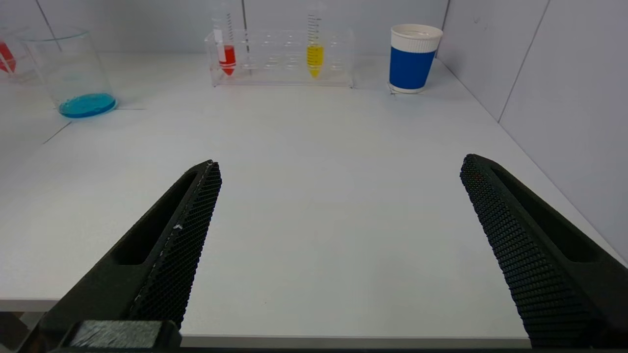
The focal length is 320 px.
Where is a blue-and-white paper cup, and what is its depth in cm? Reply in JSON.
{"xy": [415, 39], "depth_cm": 46.0}
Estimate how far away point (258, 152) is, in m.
0.384
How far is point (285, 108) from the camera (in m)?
0.476
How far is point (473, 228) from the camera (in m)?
0.292
